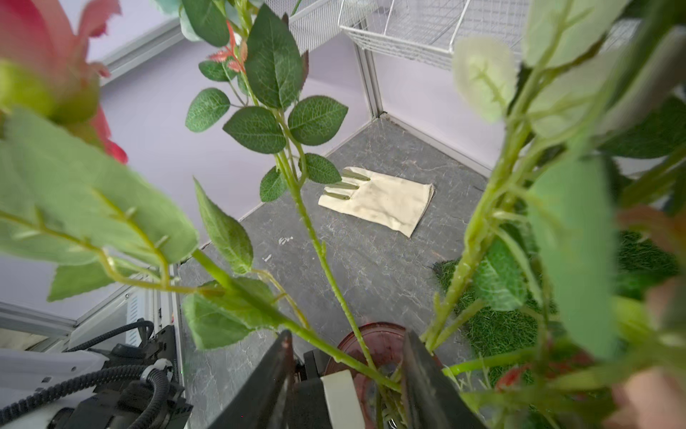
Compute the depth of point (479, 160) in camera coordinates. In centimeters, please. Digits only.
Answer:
53.5
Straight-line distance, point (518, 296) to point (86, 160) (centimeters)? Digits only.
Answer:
13.9
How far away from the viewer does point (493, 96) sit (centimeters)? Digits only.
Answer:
7.7
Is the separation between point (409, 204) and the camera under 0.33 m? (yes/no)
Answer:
no
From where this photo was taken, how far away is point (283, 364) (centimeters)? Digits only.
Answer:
8.0
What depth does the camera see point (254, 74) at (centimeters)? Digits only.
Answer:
14.5
